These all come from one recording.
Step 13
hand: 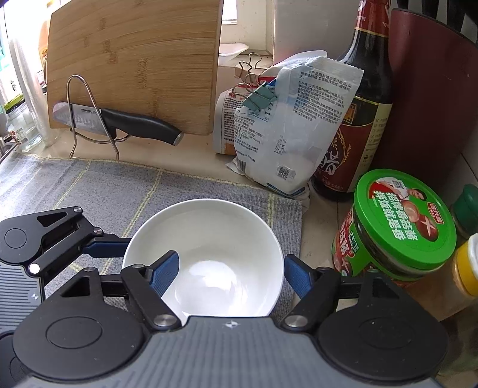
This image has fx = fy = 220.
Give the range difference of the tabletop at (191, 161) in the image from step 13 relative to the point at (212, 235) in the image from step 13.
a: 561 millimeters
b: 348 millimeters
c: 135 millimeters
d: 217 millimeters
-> c
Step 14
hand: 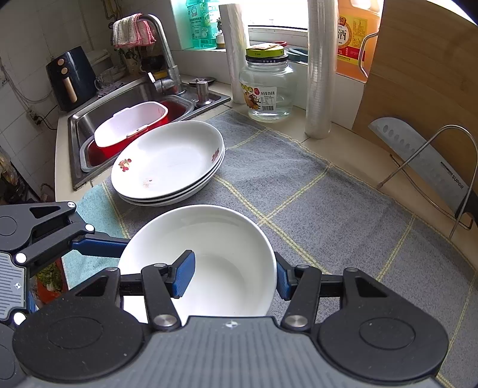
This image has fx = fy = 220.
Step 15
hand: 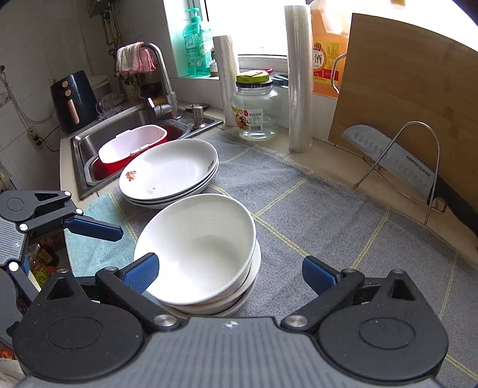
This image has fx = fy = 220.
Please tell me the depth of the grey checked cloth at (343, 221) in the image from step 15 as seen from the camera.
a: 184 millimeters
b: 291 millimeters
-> b
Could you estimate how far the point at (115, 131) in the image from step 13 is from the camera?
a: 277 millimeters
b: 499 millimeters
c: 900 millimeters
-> a
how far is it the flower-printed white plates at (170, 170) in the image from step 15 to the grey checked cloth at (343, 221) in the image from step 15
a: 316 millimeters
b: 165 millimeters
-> a
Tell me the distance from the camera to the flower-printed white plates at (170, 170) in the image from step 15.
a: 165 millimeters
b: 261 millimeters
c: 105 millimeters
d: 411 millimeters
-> d
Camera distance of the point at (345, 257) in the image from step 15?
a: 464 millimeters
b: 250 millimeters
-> b
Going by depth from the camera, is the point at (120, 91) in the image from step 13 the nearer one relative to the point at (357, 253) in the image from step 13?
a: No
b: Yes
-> a
